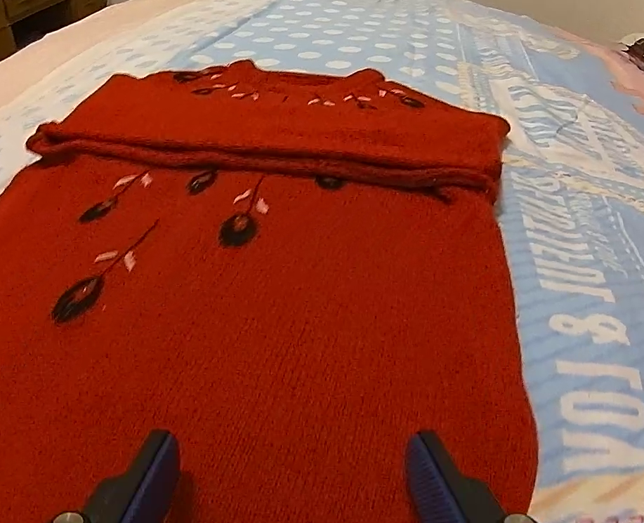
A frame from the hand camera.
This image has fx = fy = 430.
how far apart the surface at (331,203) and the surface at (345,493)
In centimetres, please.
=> Looks like 16.7 cm.
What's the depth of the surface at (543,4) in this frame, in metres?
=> It's roughly 1.689 m from the lens.
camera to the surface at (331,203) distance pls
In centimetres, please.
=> It's about 24.6 cm away.
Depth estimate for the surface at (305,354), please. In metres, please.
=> Maybe 0.156 m.
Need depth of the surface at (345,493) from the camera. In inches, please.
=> Its depth is about 4.4 in.
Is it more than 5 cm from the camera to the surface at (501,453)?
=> yes
